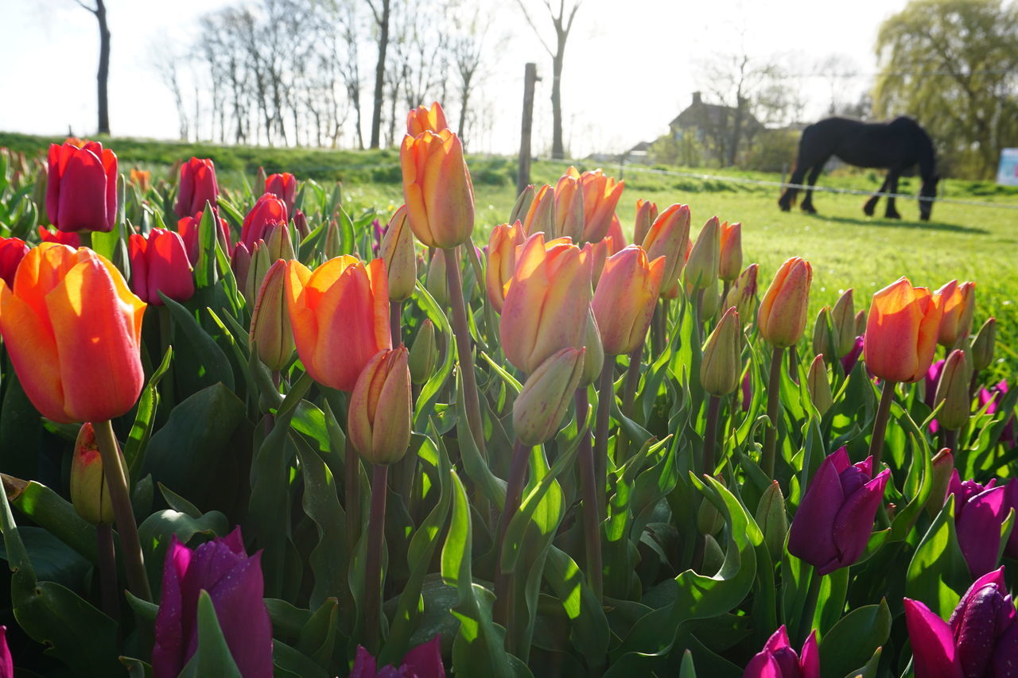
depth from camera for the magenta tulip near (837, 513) about 22.3 in
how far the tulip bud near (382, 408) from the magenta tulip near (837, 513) about 9.8 in
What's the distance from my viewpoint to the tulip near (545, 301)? about 20.9 in
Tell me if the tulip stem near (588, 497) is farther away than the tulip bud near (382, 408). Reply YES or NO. YES
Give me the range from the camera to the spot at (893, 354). about 28.8 in
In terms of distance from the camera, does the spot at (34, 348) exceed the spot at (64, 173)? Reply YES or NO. NO
